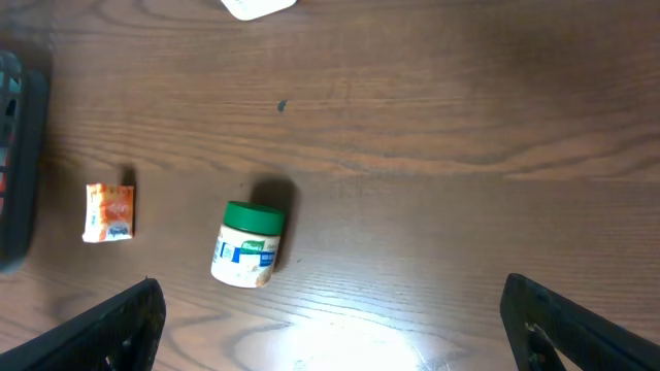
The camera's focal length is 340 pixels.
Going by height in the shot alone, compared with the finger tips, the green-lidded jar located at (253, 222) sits higher.
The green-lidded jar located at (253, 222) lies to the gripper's left.
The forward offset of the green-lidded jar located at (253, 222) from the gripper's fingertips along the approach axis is 23.0 cm.
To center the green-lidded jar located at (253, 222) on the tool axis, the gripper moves 7.8 cm to the left and 11.0 cm down.
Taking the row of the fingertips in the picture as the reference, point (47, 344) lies below it.
